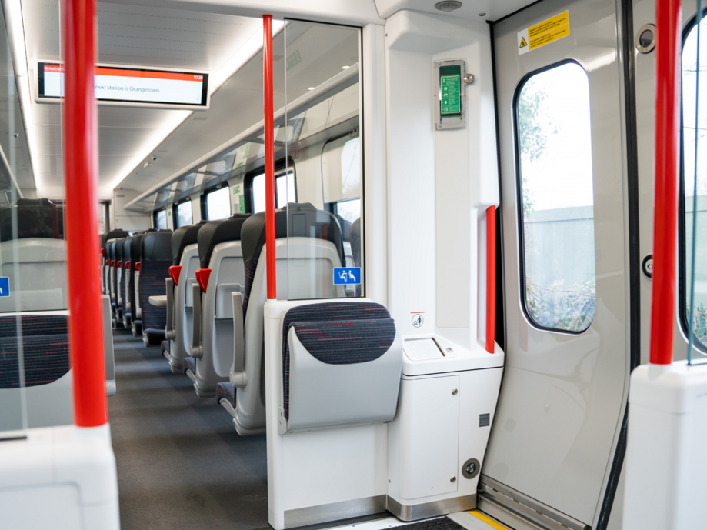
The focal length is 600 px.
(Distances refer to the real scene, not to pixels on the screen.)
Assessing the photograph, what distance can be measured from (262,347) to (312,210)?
975mm

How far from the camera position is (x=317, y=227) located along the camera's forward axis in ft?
9.94

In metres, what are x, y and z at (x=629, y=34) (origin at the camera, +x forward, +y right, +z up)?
(2.48, 1.10, 0.92)

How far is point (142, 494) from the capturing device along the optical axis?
3250mm

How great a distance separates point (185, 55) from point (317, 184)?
278 cm

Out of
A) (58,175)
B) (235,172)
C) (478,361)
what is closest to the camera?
(58,175)

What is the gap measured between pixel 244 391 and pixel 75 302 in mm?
2827

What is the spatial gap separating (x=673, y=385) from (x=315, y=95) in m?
2.10

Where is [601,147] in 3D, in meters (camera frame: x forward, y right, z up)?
(2.62, 1.05, 0.50)

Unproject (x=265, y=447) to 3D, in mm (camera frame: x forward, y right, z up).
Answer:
(4126, -612, -1266)

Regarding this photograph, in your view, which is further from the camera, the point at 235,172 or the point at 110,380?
the point at 235,172

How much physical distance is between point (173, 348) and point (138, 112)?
301cm

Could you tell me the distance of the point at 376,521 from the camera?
297cm

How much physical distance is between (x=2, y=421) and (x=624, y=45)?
254cm

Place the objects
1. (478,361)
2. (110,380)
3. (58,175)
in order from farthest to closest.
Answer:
1. (478,361)
2. (110,380)
3. (58,175)

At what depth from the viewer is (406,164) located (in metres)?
3.06

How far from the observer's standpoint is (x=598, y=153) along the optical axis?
264 cm

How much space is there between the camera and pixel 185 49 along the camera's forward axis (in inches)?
192

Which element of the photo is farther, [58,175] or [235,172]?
[235,172]

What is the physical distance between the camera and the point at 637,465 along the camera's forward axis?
1.46 metres

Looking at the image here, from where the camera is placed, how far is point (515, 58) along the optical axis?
302cm

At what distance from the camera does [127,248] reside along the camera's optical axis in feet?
31.7

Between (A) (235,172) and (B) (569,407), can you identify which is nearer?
(B) (569,407)
